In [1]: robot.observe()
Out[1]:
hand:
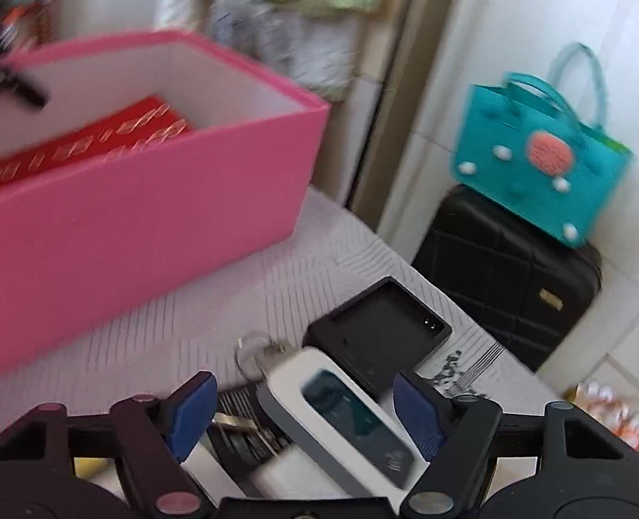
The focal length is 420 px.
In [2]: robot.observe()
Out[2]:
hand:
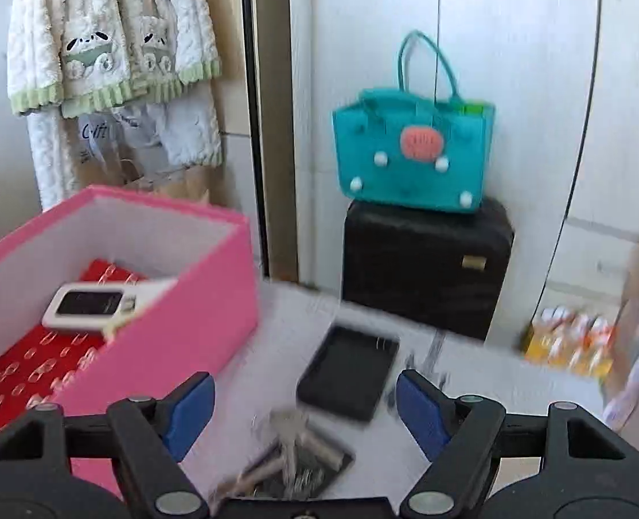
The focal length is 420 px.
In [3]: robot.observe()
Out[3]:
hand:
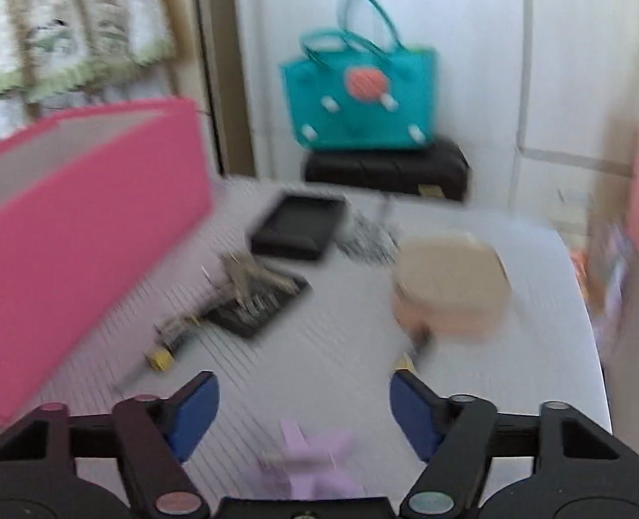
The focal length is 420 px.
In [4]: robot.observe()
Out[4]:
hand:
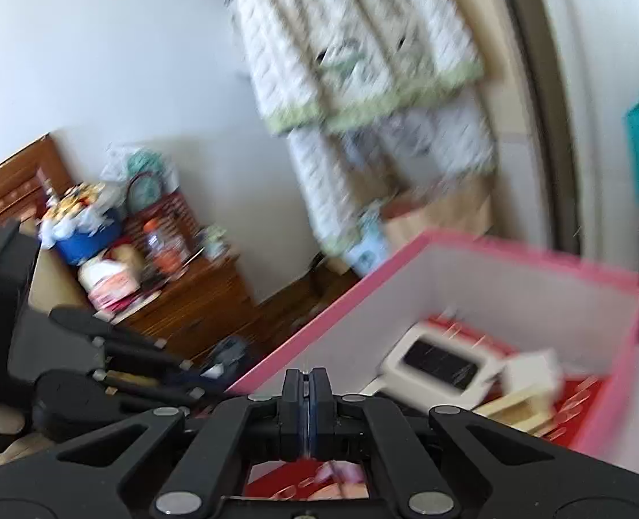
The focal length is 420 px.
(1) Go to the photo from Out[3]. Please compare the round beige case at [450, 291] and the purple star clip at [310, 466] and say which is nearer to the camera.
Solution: The purple star clip is nearer.
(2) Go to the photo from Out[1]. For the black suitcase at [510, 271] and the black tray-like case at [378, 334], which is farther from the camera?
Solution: That would be the black suitcase.
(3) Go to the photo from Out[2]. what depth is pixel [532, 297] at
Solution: It's 1060 millimeters away.
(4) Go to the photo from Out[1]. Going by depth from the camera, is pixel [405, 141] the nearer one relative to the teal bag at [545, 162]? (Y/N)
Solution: N
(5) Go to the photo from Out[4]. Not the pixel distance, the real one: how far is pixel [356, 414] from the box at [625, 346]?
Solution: Estimated: 191 millimeters.
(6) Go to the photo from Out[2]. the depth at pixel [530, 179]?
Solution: Close to 910 millimeters.
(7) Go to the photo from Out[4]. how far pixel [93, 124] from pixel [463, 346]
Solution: Approximately 1320 millimeters.
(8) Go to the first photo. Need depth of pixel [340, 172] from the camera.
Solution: 1389 millimeters or so.
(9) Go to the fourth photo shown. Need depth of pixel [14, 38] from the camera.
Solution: Around 979 millimeters.
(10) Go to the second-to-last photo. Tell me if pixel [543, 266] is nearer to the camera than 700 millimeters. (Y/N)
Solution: Y
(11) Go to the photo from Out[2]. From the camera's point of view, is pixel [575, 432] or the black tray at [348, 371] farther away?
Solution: the black tray at [348, 371]
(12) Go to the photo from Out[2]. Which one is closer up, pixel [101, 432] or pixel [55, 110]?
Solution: It's pixel [101, 432].
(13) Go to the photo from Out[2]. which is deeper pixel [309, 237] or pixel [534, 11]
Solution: Pixel [309, 237] is the farther one.
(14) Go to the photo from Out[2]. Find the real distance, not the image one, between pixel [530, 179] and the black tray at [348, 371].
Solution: Best guess: 795 millimeters.
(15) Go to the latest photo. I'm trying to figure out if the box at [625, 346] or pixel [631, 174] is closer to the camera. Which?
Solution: The box at [625, 346] is nearer.
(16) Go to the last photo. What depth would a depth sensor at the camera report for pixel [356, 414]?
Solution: Pixel [356, 414] sits about 96 millimeters away.
